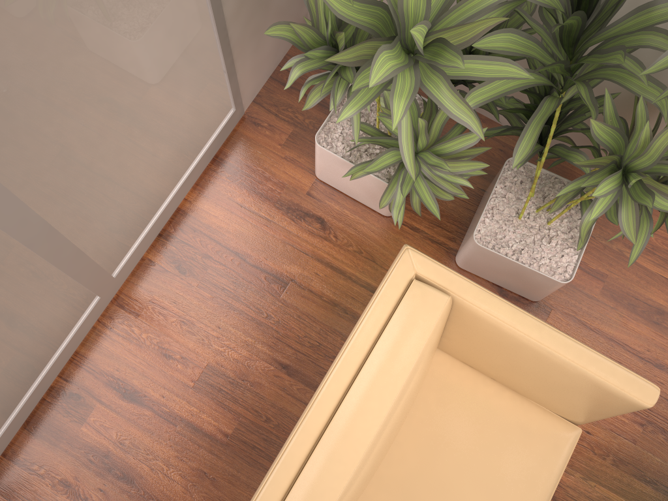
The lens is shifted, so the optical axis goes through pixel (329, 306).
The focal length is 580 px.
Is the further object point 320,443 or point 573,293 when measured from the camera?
point 573,293

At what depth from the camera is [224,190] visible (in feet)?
8.63

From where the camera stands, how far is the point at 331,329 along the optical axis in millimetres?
2494

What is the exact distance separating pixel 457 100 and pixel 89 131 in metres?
1.11

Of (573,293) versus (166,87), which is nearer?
(166,87)

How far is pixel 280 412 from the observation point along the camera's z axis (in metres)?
2.41

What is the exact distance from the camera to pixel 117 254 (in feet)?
7.63

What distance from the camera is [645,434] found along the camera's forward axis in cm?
243

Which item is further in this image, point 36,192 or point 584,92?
point 36,192

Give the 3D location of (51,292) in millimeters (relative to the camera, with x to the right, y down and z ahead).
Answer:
(-983, -49, 2037)

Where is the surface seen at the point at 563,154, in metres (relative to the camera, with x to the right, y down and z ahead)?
(0.82, -0.53, 2.02)

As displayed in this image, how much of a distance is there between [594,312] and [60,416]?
7.64 ft

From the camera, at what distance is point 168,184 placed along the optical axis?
2.40 metres

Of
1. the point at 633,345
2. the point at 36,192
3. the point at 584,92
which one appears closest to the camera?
the point at 584,92

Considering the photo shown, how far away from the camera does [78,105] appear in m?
1.65

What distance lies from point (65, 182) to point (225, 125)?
972 millimetres

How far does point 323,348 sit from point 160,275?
2.57 ft

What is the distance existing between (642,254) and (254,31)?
1966 mm

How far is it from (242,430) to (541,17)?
5.94ft

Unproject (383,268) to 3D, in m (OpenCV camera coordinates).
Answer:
(0.24, -0.17, 2.56)

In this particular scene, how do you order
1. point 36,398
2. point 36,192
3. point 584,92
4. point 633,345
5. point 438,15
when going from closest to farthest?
point 438,15 < point 584,92 < point 36,192 < point 36,398 < point 633,345

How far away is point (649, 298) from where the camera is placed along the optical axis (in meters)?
2.57

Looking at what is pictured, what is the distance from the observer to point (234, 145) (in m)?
2.68
